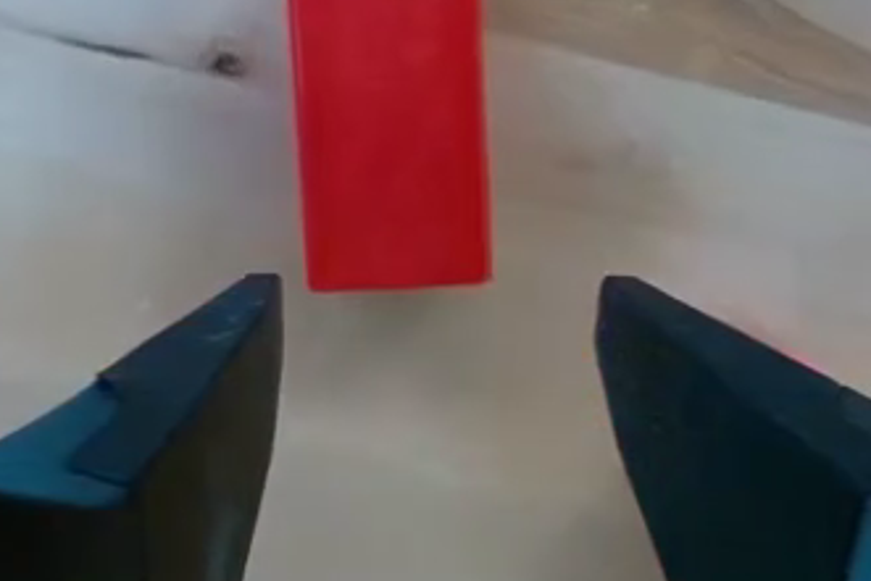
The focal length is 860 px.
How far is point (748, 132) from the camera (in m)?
0.16
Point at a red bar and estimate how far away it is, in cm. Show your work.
Position in the image: (385, 88)
Edges: (296, 95), (482, 86)
Apparent size = sqrt((482 - 296)^2 + (95 - 86)^2) = 186 px
True size ≈ 2.8 cm
Distance from the camera = focal length * true size / apparent size = 860 * 2.8 / 186 = 12.9 cm
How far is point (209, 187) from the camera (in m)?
0.17
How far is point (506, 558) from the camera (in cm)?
17.4
